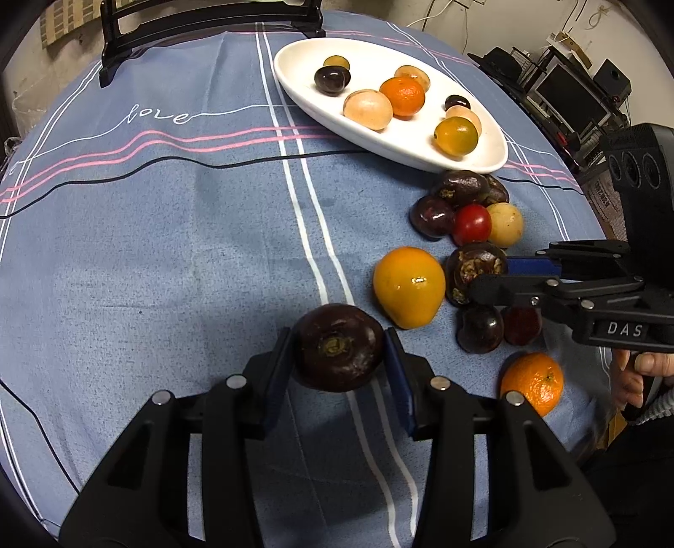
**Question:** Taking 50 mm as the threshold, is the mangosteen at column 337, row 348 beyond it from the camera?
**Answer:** yes

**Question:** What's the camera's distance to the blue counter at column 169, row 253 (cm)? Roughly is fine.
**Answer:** about 12 cm

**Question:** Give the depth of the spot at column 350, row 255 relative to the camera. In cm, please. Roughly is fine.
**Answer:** about 15 cm

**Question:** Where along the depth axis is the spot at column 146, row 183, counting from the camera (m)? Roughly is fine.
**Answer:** about 0.13 m

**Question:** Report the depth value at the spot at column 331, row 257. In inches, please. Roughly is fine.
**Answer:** about 6 in

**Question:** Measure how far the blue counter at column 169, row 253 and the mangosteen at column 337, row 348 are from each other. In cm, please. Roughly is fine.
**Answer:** about 10 cm

